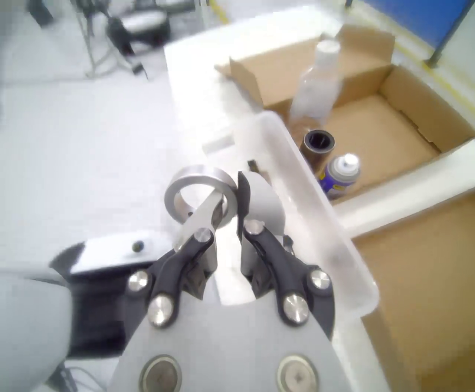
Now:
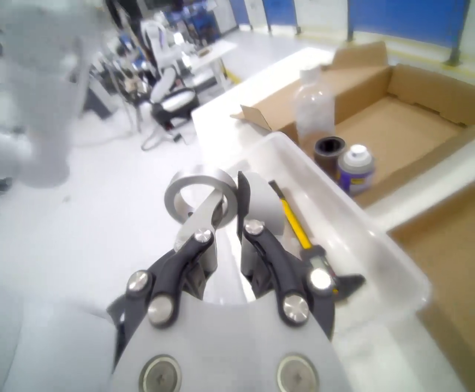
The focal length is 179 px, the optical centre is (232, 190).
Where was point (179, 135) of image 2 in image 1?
[140, 66]
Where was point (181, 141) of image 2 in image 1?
[142, 75]
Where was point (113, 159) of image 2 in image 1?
[53, 81]
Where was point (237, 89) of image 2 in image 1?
[224, 32]
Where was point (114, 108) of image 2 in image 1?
[59, 13]
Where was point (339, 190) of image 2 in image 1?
[321, 193]
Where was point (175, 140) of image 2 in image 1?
[135, 71]
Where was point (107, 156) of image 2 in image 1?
[44, 77]
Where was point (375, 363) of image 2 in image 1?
hidden
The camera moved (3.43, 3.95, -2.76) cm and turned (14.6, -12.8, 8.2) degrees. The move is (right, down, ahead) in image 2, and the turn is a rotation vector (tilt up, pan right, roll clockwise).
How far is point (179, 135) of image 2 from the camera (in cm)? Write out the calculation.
In image 1: (140, 66)
Lens distortion: too large to triangulate
Estimated depth ≈ 250.5 cm
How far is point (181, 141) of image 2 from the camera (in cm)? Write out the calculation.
In image 1: (142, 75)
Lens distortion: small
With the camera's turn undone = (142, 75) rotated by (-14.6, 12.8, -8.2) degrees = (185, 146)
Shift in y = 146 - 141 = 5 px, too small to triangulate
Estimated depth ≈ 236.3 cm
